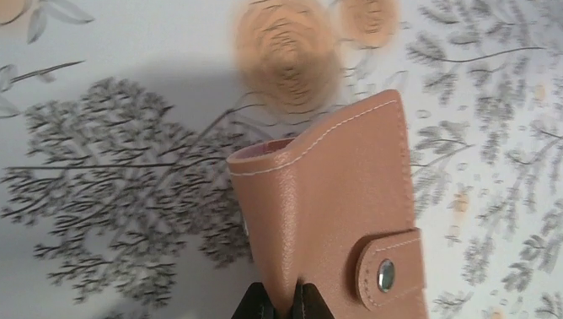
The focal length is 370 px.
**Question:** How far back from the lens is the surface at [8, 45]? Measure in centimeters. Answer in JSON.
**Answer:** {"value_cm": 8.0}

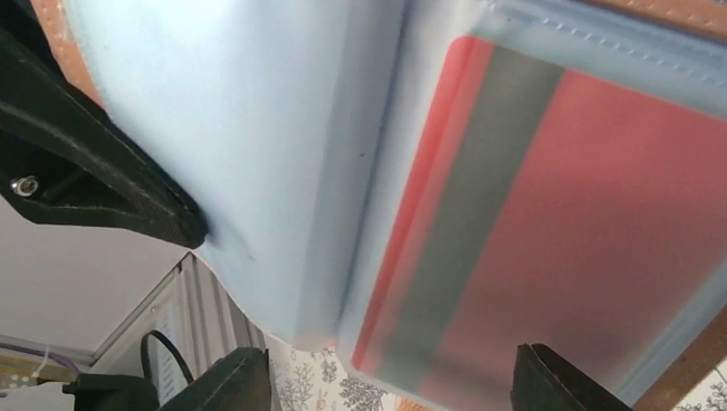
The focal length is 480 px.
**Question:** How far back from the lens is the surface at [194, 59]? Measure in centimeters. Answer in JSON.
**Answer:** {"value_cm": 8.6}

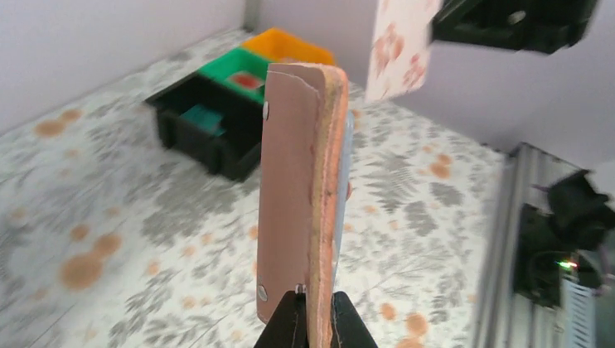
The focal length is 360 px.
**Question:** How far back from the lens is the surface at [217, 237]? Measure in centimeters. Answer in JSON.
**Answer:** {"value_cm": 48.1}

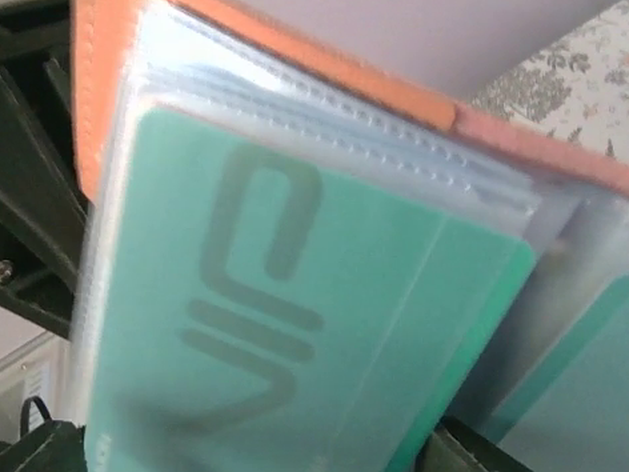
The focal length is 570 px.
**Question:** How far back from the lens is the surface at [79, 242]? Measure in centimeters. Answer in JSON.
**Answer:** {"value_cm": 10.8}

